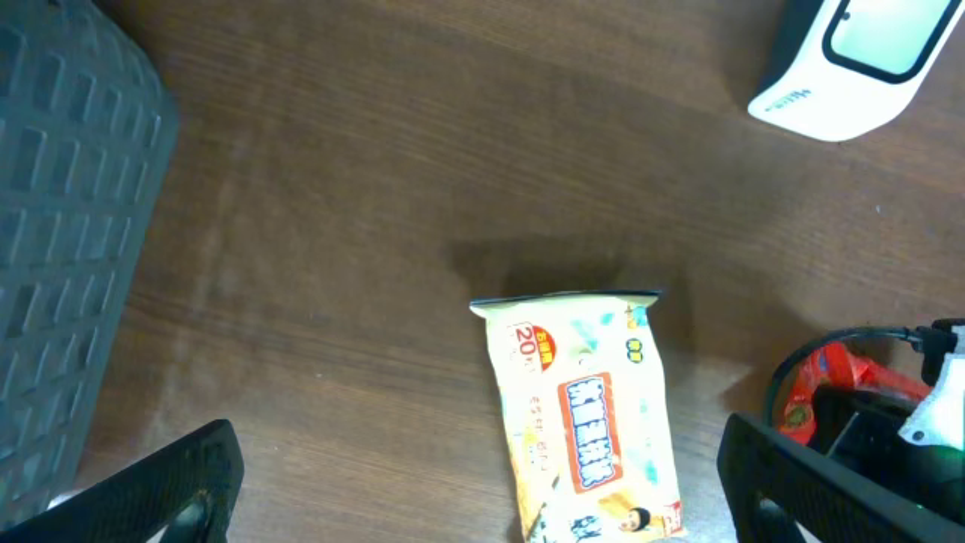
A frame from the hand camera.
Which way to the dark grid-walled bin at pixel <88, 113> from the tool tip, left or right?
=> left
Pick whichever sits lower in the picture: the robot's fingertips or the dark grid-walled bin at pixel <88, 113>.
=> The robot's fingertips are lower in the picture.
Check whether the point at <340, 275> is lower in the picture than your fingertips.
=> No.
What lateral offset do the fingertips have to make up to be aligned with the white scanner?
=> I'd say 24.9 cm right.
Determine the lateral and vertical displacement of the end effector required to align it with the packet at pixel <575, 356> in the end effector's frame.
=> The in-plane displacement from the gripper axis to the packet at pixel <575, 356> amounts to 6.4 cm right and 13.1 cm down.
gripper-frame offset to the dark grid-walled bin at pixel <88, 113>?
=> Measured from the fingertips in the tool frame, the dark grid-walled bin at pixel <88, 113> lies 19.4 cm left, 3.8 cm up and 17.6 cm forward.
